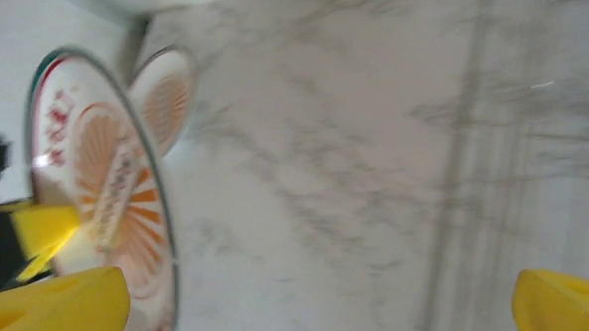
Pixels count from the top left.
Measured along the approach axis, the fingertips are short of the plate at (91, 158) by 15 centimeters.
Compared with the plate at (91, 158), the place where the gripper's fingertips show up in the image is lower.
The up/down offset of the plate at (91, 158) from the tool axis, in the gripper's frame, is 5 centimeters down.
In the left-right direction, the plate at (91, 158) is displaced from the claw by 15 centimeters to the left.
